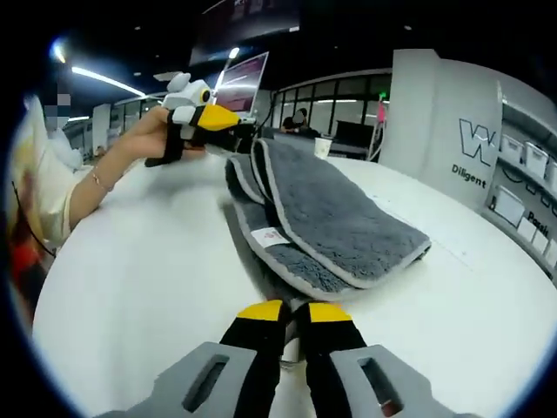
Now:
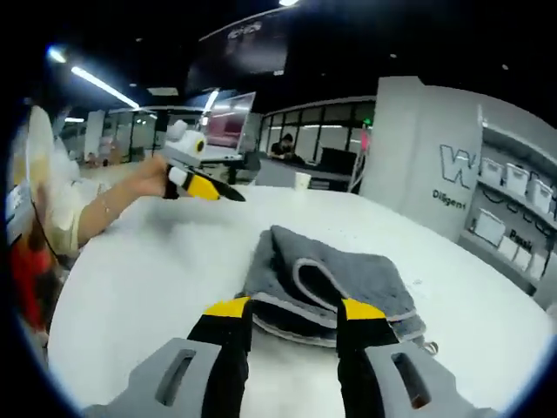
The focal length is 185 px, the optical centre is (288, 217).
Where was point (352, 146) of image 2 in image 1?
[367, 120]
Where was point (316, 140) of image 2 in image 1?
[330, 114]
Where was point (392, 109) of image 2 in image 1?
[408, 81]
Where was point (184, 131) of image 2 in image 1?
[187, 82]
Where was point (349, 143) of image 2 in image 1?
[365, 117]
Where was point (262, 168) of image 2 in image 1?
[276, 139]
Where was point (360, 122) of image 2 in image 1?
[376, 95]
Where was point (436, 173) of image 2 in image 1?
[455, 148]
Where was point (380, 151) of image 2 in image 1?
[398, 123]
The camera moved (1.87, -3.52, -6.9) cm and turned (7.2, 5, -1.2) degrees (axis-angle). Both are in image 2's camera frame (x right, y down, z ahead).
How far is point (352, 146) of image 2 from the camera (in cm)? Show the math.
Match in image 1: (367, 120)
Lens distortion: too large to triangulate
Estimated depth ≈ 351.4 cm
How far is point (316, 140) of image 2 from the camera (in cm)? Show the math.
Match in image 1: (330, 114)
Lens distortion: too large to triangulate
Estimated depth ≈ 430.8 cm
